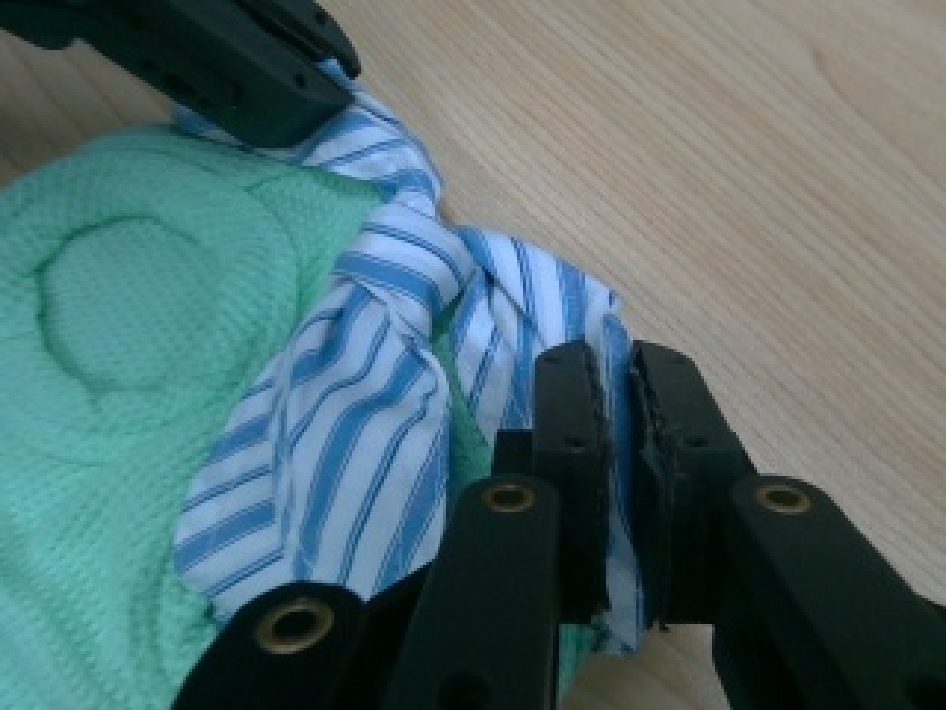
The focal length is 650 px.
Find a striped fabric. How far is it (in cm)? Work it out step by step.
Location: (317, 495)
Edge pixels: (205, 592), (496, 234)
Size in the image = sqrt((496 - 205)**2 + (592 - 234)**2) = 461 px
Physical size ~ 6.9 cm
Distance from the camera = focal length * physical size / size in the image = 650 * 6.9 / 461 = 9.7 cm
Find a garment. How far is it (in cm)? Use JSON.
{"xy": [125, 285], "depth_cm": 13.1}
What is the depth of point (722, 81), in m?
0.151
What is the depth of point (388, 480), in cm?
9.0
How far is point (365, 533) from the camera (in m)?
0.088
